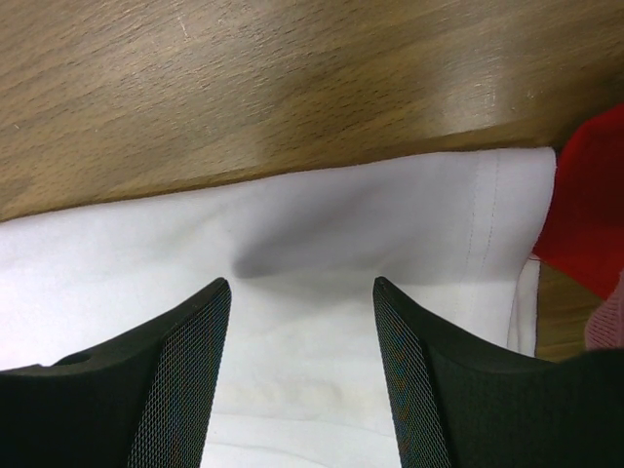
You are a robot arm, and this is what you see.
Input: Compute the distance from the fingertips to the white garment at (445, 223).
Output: Estimated at 0.060 m.
